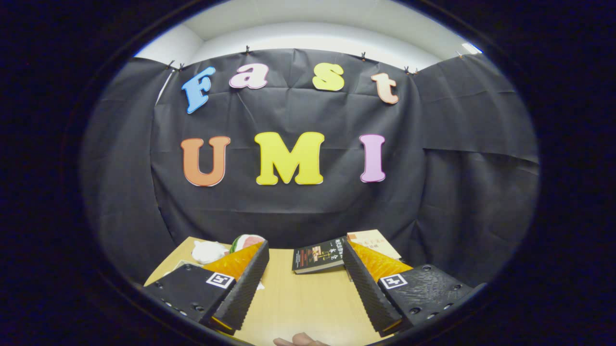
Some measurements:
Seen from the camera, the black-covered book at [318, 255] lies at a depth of 56.5 centimeters.
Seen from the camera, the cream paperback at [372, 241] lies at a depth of 57.8 centimeters.
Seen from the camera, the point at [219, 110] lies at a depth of 69.5 centimeters.
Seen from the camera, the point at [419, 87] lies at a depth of 73.8 centimeters.
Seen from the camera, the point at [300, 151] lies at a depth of 78.6 centimeters.
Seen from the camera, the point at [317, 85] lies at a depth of 75.4 centimeters.
